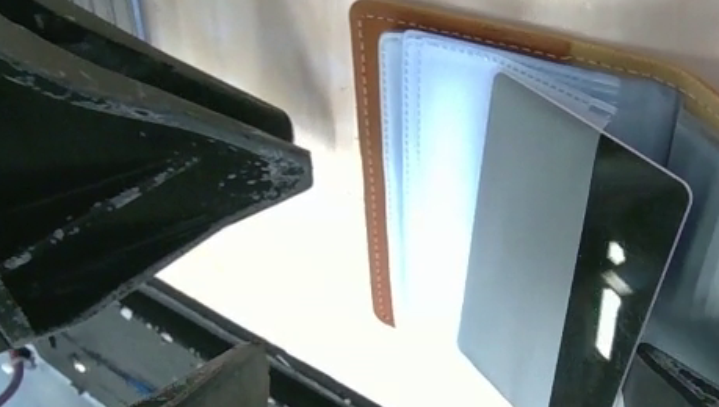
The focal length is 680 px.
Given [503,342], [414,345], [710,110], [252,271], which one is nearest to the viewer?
[710,110]

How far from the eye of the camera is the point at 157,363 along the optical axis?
383 mm

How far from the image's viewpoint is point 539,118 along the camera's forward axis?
0.452 feet

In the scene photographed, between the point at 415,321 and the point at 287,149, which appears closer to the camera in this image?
the point at 287,149

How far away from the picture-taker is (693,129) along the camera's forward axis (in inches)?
4.87

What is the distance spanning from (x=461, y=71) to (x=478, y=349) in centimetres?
7.5

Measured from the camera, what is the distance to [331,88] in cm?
19.6

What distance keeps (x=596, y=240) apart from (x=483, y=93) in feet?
0.14

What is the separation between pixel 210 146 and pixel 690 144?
10.7cm

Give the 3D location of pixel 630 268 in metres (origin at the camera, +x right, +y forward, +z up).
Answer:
(0.052, 0.125, -0.012)

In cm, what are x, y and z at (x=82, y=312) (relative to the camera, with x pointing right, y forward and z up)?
(-6.3, 16.5, -2.5)

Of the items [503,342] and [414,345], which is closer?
[503,342]

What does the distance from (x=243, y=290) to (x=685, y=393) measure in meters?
0.21

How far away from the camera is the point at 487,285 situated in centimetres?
16.8

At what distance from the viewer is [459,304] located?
19.0cm

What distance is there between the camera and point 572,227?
0.448 feet

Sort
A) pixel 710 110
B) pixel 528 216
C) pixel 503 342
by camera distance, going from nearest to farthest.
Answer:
1. pixel 710 110
2. pixel 528 216
3. pixel 503 342

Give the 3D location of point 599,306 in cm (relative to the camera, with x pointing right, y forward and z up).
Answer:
(5.0, 13.5, -2.1)

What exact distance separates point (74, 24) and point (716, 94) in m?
0.14

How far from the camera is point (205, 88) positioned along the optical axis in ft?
0.59

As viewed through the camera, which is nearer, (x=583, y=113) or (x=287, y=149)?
(x=583, y=113)

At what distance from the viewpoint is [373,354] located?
24.3 centimetres
